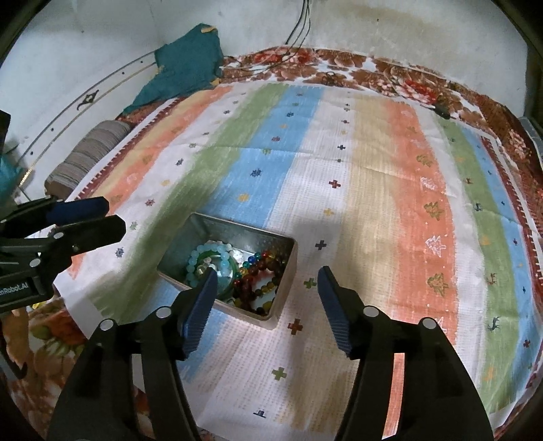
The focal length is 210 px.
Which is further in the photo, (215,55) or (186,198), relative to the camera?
(215,55)

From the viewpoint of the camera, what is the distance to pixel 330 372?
0.583 ft

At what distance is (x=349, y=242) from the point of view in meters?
0.274

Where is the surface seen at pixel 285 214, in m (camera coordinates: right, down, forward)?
(0.023, -0.010, 0.314)

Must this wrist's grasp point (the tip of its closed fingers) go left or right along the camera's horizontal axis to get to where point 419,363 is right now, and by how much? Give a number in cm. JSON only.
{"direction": "right", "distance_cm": 5.0}

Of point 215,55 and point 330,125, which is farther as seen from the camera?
point 215,55

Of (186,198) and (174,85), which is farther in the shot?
(174,85)

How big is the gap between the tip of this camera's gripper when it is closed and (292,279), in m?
0.122

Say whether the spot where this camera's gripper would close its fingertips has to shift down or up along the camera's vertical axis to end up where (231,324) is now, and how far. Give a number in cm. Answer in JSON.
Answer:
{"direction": "down", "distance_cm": 8.7}

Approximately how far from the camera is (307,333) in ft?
0.688

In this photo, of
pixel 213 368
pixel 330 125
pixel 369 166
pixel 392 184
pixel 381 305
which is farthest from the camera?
pixel 330 125

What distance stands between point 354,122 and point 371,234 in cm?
31.2

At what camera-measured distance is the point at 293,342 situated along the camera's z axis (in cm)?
20.6

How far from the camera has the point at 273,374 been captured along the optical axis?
0.182 m

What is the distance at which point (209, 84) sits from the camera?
0.707 metres

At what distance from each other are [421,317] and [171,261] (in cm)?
32.7

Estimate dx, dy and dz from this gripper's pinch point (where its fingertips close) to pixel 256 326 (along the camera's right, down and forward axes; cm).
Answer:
(-1.8, 8.6, 9.4)

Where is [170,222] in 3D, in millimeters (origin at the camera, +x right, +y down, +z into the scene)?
(-172, 1, 328)

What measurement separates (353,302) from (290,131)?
43.0 cm

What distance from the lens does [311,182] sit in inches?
13.47

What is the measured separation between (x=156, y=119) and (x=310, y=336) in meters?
0.797

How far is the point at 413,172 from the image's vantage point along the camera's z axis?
0.332 m

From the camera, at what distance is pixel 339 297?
8.9 centimetres

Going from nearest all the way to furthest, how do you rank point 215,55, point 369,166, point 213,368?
point 213,368 < point 369,166 < point 215,55

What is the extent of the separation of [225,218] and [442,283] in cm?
35.1

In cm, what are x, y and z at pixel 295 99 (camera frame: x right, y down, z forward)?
(7.2, -35.9, 53.5)

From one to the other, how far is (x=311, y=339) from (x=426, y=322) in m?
0.170
